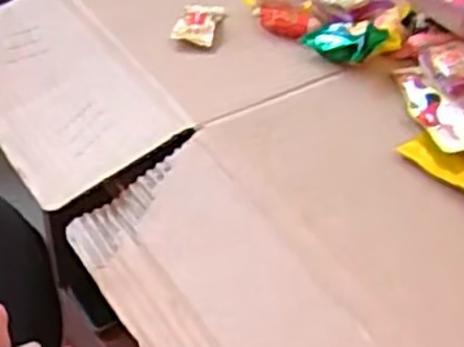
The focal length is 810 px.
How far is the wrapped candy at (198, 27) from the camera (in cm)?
63.4
